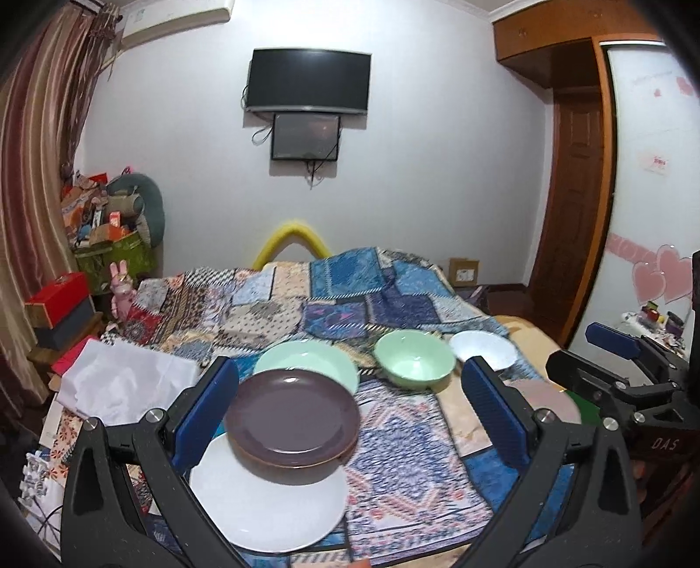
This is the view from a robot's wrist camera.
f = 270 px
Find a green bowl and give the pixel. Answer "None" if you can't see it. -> [413, 358]
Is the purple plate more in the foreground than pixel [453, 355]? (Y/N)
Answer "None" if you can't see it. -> Y
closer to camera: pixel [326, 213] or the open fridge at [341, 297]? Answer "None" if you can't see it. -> None
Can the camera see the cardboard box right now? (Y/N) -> Y
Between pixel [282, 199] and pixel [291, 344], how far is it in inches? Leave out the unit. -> 50.3
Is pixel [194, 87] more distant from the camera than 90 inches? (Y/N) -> N
